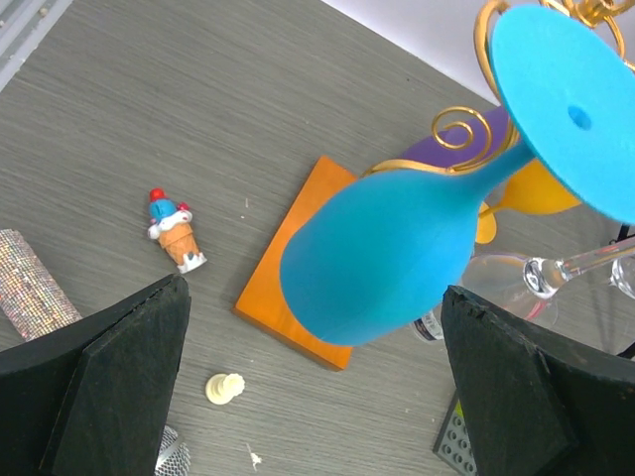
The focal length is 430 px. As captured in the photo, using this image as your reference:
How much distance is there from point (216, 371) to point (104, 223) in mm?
167

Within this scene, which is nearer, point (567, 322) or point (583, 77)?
point (583, 77)

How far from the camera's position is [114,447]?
0.09 meters

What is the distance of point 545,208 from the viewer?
0.48 metres

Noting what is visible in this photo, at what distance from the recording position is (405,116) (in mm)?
619

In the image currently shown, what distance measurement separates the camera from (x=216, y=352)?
1.279ft

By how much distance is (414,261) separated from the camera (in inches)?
6.99

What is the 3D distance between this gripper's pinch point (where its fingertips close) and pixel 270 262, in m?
0.28

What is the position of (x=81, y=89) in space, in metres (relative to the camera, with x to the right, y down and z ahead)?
(-0.234, -0.147, 0.427)

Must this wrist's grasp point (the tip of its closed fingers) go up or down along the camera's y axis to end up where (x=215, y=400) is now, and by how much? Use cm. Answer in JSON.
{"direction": "down", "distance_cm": 12.0}

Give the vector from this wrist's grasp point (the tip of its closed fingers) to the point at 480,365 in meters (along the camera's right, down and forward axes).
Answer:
(0.043, 0.015, -0.038)

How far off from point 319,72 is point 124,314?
1.744 feet

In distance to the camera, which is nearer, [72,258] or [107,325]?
[107,325]

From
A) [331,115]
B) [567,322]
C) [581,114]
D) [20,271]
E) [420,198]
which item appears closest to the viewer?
[581,114]

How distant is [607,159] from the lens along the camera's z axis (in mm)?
118

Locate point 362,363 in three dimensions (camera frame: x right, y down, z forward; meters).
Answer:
(0.047, 0.131, 0.447)

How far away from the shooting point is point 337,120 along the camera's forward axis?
558 mm

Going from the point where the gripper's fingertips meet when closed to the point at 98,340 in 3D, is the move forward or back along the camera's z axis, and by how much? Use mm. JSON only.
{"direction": "back", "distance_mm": 60}

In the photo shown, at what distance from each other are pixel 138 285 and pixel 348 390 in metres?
0.23

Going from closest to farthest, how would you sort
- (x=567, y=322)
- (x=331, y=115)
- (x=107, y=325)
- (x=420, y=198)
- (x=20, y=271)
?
(x=107, y=325) < (x=420, y=198) < (x=20, y=271) < (x=331, y=115) < (x=567, y=322)

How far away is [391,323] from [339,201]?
6.4 cm

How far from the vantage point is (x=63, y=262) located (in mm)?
364

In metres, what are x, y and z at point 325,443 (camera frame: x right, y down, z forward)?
(0.008, 0.194, 0.401)

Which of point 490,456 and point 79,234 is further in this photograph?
point 79,234

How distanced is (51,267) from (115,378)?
1.050 ft

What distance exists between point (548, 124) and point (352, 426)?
374 mm

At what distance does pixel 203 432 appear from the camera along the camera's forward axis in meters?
0.36
